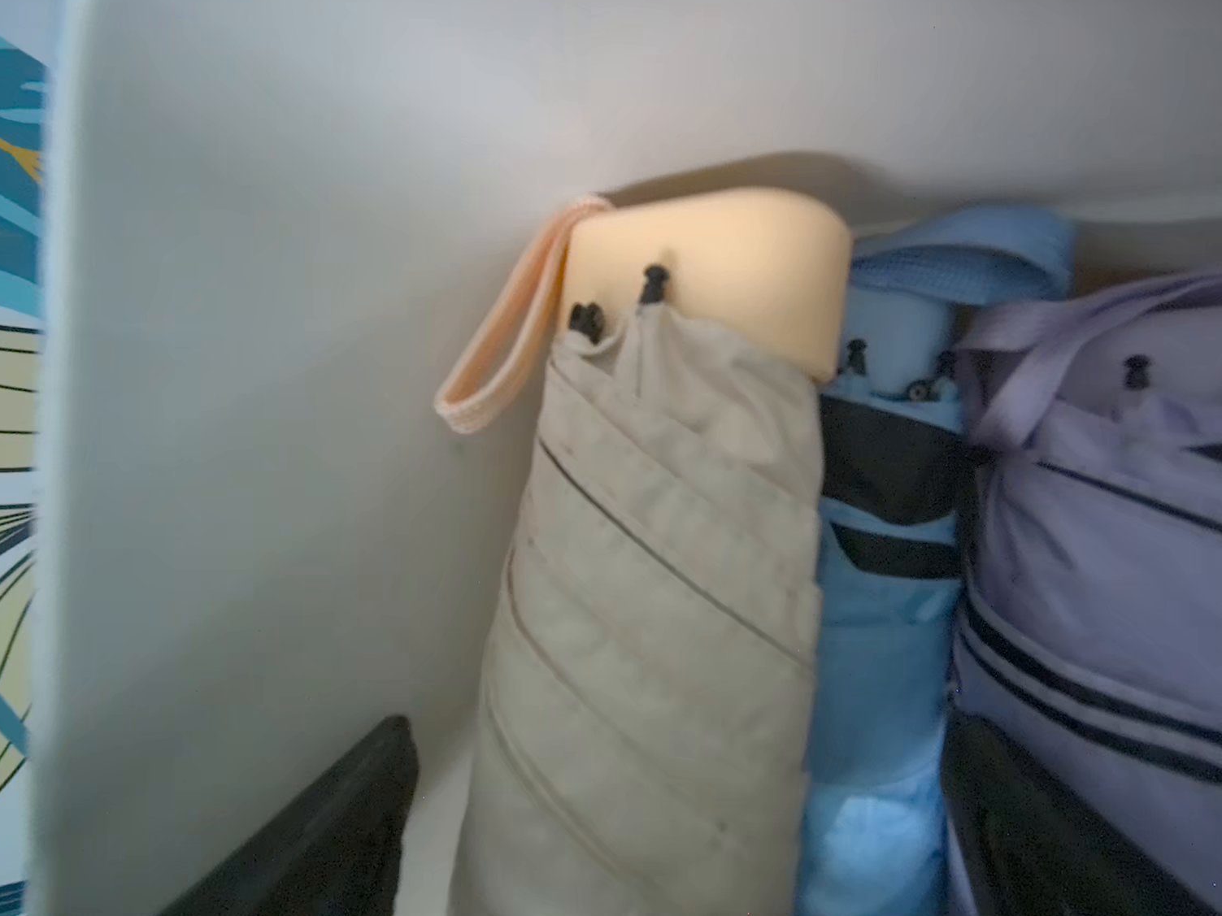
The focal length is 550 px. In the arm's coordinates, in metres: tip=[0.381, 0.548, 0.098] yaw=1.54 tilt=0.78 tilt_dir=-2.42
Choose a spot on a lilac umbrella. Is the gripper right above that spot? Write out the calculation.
Lilac umbrella: at (1182, 543)
Going straight down, the gripper lands at: (685, 743)
Gap right in the picture ≈ 0.071 m
Gap up in the picture ≈ 0.034 m
Picture right, in the arm's axes = (cos(yaw), sin(yaw)) = (cos(1.54), sin(1.54)) = (0.031, 1.000)
Picture up, in the arm's axes = (-sin(yaw), cos(yaw)) = (-1.000, 0.031)
Move = gap right × picture right + gap up × picture up = 0.071 × (0.031, 1.000) + 0.034 × (-1.000, 0.031) = (-0.032, 0.072) m
Goal = tip + move = (0.381, 0.548) + (-0.032, 0.072) = (0.349, 0.620) m
Length of the move = √((-0.032)² + 0.072²) = 0.079 m
Lined up (within 0.02 m)? 0.079 ≥ 0.02, so no
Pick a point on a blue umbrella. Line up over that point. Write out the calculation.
Blue umbrella: at (887, 628)
Going straight down, the gripper lands at: (685, 743)
Gap right in the picture ≈ 0.027 m
Gap up in the picture ≈ 0.018 m
Picture right, in the arm's axes = (cos(yaw), sin(yaw)) = (cos(1.54), sin(1.54)) = (0.031, 1.000)
Picture up, in the arm's axes = (-sin(yaw), cos(yaw)) = (-1.000, 0.031)
Move = gap right × picture right + gap up × picture up = 0.027 × (0.031, 1.000) + 0.018 × (-1.000, 0.031) = (-0.017, 0.028) m
Goal = tip + move = (0.381, 0.548) + (-0.017, 0.028) = (0.364, 0.576) m
Length of the move = √((-0.017)² + 0.028²) = 0.033 m
Lined up already (within 0.02 m)? 0.033 ≥ 0.02, so no
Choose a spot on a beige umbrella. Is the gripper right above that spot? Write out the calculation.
Beige umbrella: at (648, 583)
Going straight down, the gripper lands at: (685, 743)
Gap right in the picture ≈ 0.009 m (measured in the arm's xy plane; from this camera angle, the point appears left of the landing spot)
Gap up in the picture ≈ 0.030 m
Picture right, in the arm's axes = (cos(yaw), sin(yaw)) = (cos(1.54), sin(1.54)) = (0.031, 1.000)
Picture up, in the arm's axes = (-sin(yaw), cos(yaw)) = (-1.000, 0.031)
Move = gap right × picture right + gap up × picture up = 0.009 × (0.031, 1.000) + 0.030 × (-1.000, 0.031) = (-0.030, 0.010) m
Goal = tip + move = (0.381, 0.548) + (-0.030, 0.010) = (0.351, 0.558) m
Length of the move = √((-0.030)² + 0.010²) = 0.032 m
Lined up (within 0.02 m)? 0.032 ≥ 0.02, so no
